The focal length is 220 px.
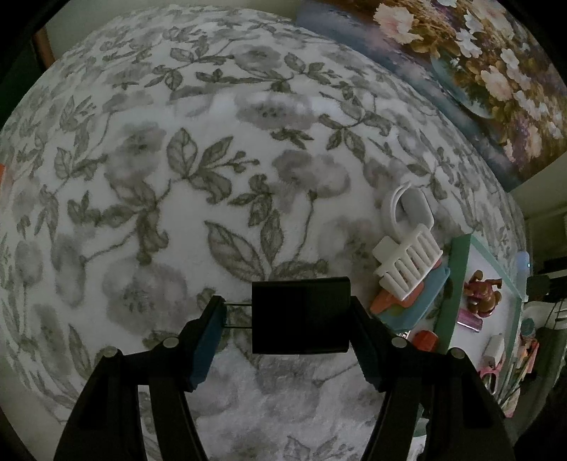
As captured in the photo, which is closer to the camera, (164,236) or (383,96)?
(164,236)

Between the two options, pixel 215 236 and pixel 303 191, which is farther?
pixel 303 191

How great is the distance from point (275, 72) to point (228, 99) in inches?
3.14

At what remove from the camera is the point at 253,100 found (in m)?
0.171

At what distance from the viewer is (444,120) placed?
262mm

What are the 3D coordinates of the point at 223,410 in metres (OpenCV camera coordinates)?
(-0.044, 0.124, 0.123)

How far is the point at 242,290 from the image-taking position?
0.145m

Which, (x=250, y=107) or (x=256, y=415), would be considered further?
(x=250, y=107)

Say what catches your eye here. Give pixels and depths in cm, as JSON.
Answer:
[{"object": "black plug adapter", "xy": [301, 314], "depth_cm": 10.1}, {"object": "floral cloth", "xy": [177, 177], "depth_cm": 14.8}]

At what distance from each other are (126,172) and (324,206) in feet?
0.547

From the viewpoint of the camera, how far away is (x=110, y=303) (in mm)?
119

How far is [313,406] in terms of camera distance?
13.8cm

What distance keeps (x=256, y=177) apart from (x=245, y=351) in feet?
0.423

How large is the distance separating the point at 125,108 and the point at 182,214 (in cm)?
14.3

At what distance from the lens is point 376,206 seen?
183mm

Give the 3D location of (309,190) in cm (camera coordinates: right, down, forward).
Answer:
(2.1, -4.2, 17.0)

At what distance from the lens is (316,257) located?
0.161 meters

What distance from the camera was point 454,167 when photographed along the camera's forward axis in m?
0.235
